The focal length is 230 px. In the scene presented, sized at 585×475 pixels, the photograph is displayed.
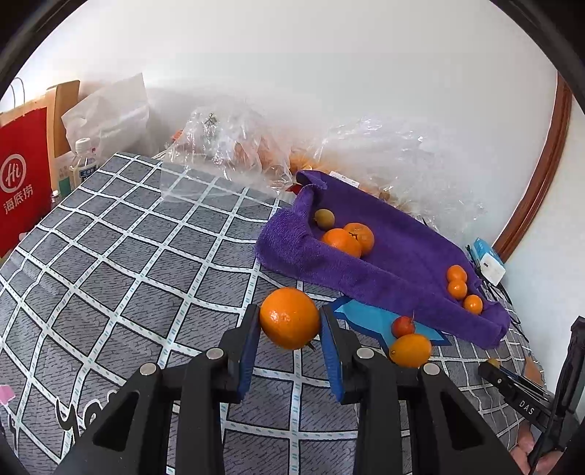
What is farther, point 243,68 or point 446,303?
point 243,68

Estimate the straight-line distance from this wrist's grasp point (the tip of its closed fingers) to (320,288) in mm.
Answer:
77

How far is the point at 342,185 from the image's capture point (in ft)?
1.127

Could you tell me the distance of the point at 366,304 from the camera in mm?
205

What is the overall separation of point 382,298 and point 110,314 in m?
0.225

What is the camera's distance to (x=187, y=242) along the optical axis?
7.38 inches

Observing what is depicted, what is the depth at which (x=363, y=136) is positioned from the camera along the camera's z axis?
381mm

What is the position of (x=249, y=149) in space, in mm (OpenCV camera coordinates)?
(-56, -149, 294)

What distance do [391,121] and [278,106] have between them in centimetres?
24.6

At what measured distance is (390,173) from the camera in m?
0.419

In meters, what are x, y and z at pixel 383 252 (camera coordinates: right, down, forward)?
(0.127, -0.001, 0.284)

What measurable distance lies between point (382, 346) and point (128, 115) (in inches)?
21.01

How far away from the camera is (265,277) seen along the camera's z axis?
183mm

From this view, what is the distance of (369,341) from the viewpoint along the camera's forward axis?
175 millimetres

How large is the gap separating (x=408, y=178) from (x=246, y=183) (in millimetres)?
350

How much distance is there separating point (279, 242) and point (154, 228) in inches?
4.71

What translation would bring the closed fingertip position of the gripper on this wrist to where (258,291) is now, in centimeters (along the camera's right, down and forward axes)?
(-2.3, -0.6, 3.7)

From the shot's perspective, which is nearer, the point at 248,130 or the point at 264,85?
the point at 248,130

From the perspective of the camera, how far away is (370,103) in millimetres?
374

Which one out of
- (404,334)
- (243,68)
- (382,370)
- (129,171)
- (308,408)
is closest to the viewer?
(382,370)

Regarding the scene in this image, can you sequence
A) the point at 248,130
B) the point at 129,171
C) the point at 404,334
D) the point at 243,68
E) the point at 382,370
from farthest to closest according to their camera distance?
the point at 243,68 > the point at 248,130 > the point at 129,171 > the point at 404,334 > the point at 382,370

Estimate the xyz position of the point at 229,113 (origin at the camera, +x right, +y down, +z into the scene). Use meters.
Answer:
(-0.097, -0.226, 0.303)

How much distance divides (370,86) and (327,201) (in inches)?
11.55

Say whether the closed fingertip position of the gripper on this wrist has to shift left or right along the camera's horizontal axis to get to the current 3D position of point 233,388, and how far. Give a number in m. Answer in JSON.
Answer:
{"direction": "left", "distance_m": 0.018}

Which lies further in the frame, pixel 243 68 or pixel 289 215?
pixel 243 68

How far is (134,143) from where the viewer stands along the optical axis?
1.102 feet

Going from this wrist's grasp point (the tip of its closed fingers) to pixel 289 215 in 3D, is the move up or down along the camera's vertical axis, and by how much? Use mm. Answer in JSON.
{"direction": "up", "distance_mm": 68}
